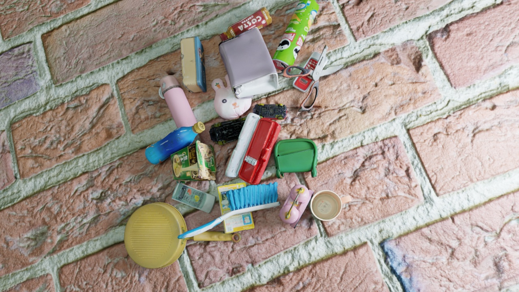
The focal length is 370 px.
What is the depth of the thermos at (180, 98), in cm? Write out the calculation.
Edge pixels: (163, 77), (189, 126)
Actual span parallel to the image plane ≈ 17.9 cm
Span in the image = √((189 − 163)² + (126 − 77)²) = 55 px
Distance = focal length × actual span ÷ span in the image = 370 × 17.9 ÷ 55 = 120.4 cm
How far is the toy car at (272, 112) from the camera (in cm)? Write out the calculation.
Edge pixels: (252, 111), (286, 111)
Actual span parallel to the image plane ≈ 10.5 cm
Span in the image = 286 − 252 = 34 px
Distance = focal length × actual span ÷ span in the image = 370 × 10.5 ÷ 34 = 114.3 cm
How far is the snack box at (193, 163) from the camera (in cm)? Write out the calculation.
Edge pixels: (171, 160), (215, 160)
Actual span parallel to the image plane ≈ 13.5 cm
Span in the image = 215 − 171 = 44 px
Distance = focal length × actual span ÷ span in the image = 370 × 13.5 ÷ 44 = 113.5 cm
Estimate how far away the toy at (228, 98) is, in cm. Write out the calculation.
Edge pixels: (212, 81), (245, 112)
Actual span parallel to the image plane ≈ 14.4 cm
Span in the image = √((245 − 212)² + (112 − 81)²) = 45 px
Distance = focal length × actual span ÷ span in the image = 370 × 14.4 ÷ 45 = 118.4 cm
